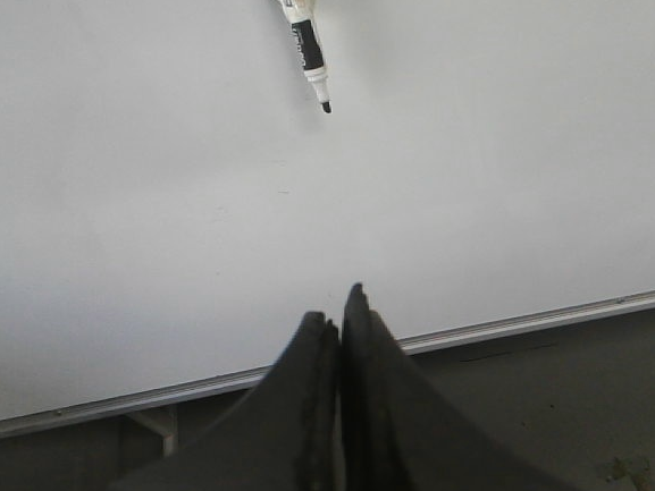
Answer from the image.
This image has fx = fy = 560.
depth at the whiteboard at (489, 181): 0.410 meters.
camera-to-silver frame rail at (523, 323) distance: 0.478 meters.
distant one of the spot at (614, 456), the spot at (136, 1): The spot at (614, 456).
